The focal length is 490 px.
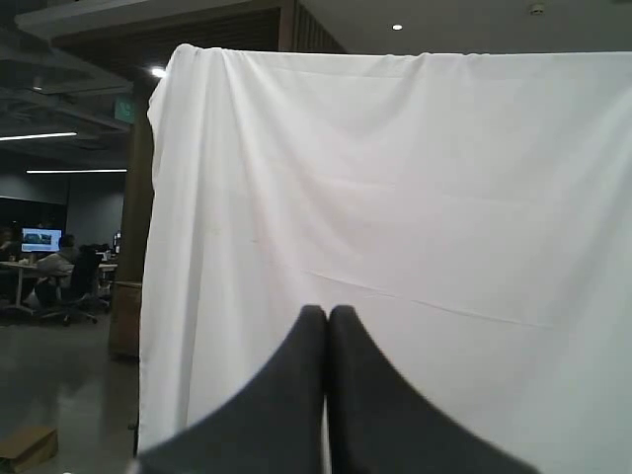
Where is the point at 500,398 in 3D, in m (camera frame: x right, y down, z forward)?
(0.390, 0.381, 1.034)

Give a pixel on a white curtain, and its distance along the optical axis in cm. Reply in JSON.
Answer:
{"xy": [394, 197], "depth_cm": 108.2}

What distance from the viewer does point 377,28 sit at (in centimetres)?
293.1

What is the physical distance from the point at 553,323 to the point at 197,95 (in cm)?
94.5

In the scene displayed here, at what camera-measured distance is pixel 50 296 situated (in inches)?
209.67

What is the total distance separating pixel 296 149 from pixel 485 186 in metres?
0.422

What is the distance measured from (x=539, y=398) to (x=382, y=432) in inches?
43.34

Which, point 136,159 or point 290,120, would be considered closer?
point 290,120

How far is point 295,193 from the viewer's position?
3.728 ft

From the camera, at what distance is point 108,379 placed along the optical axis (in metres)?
3.667

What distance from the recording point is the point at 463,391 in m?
1.056

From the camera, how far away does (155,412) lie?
125.6cm

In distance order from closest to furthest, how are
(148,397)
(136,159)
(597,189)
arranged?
(597,189) → (148,397) → (136,159)

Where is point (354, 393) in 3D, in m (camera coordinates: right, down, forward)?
(0.006, 0.028, 0.079)

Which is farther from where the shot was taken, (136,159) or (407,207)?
(136,159)

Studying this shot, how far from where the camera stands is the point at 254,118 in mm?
1151

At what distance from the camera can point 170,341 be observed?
1235 mm

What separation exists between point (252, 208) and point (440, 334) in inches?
20.31
